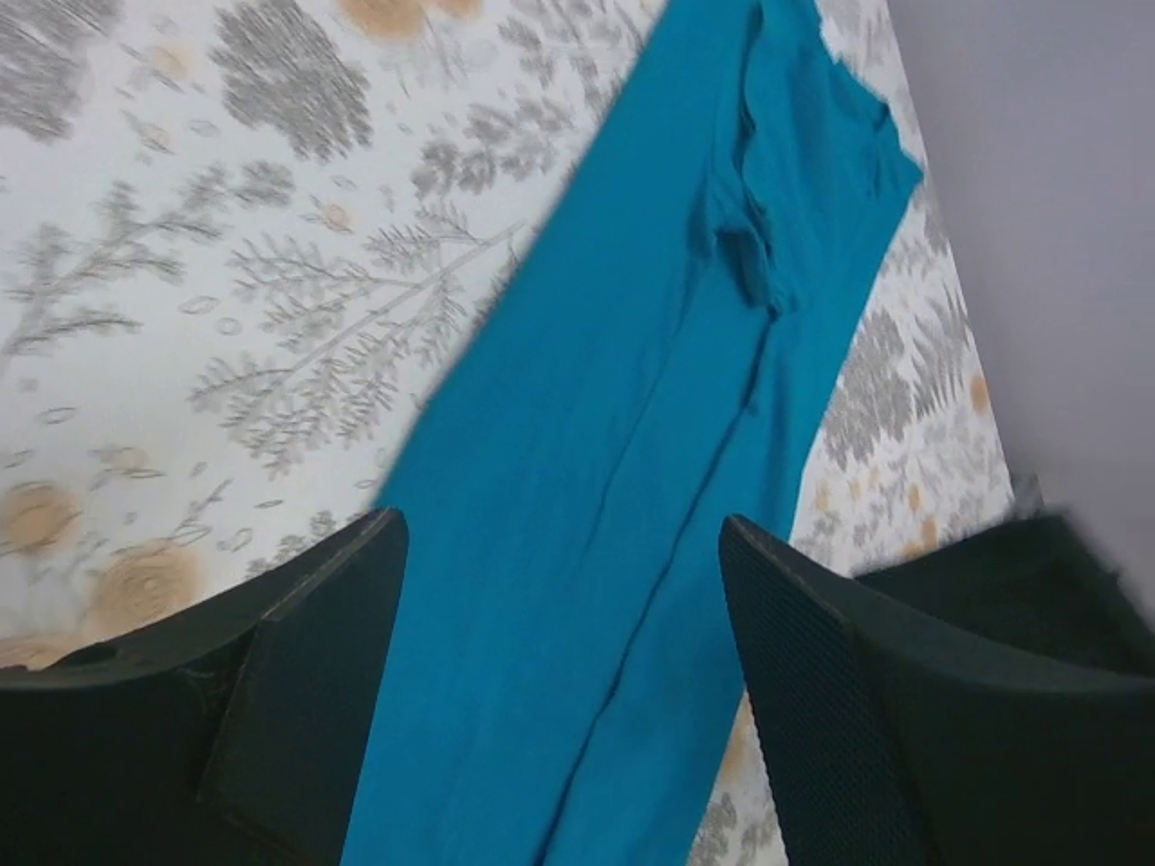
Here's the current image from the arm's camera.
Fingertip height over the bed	14.4 centimeters.
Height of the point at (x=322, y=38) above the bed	0.0 centimeters.
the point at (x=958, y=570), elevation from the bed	14.3 centimeters.
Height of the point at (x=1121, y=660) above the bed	19.6 centimeters.
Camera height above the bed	26.1 centimeters.
